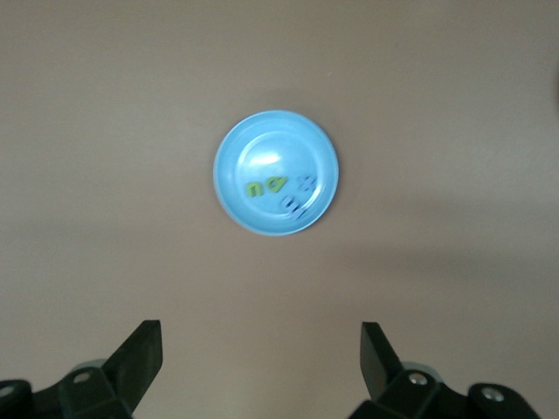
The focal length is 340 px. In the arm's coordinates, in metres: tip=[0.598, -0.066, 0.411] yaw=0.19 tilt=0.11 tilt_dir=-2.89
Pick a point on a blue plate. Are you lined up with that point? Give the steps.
Blue plate: at (276, 161)
Going straight down, the gripper lands at: (301, 228)
Offset right in the picture ~ -0.041 m
Offset up in the picture ~ 0.110 m
Picture right, in the arm's axes = (cos(yaw), sin(yaw)) = (cos(0.19), sin(0.19)) = (0.982, 0.189)
Picture up, in the arm's axes = (-sin(yaw), cos(yaw)) = (-0.189, 0.982)
Move = offset right * picture right + offset up * picture up = -0.041 * (0.982, 0.189) + 0.110 * (-0.189, 0.982) = (-0.061, 0.100) m
New position = tip + move = (0.598, -0.066) + (-0.061, 0.100) = (0.537, 0.034) m
Length of the move = sqrt((-0.061)**2 + 0.100**2) = 0.117 m
Lined up (within 0.02 m)? 0.117 >= 0.02, so no
